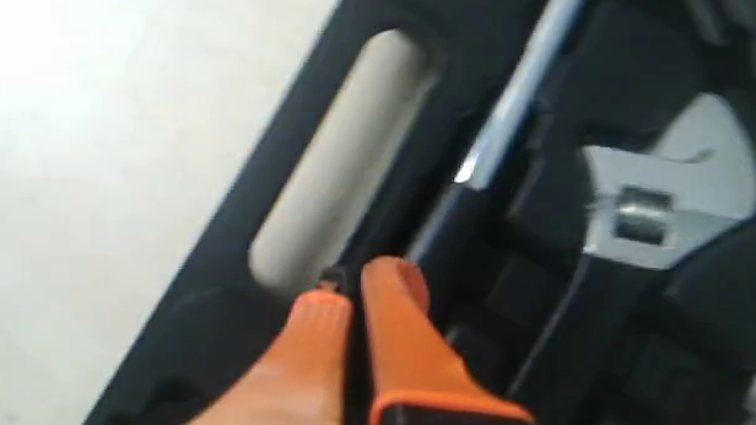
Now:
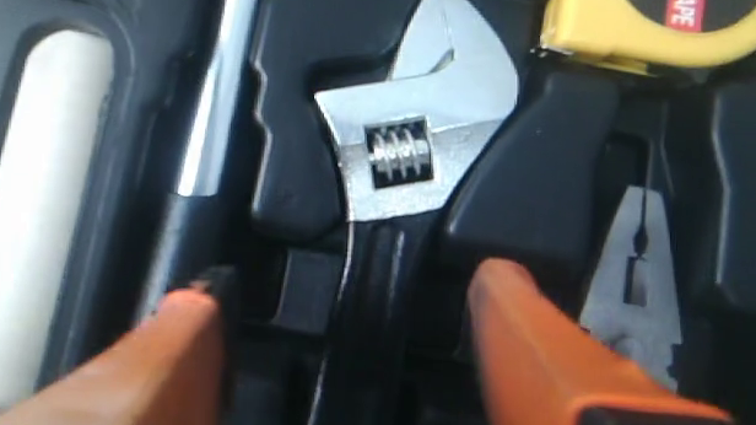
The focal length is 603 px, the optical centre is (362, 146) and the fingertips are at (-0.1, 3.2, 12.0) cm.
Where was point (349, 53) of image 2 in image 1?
[620, 122]
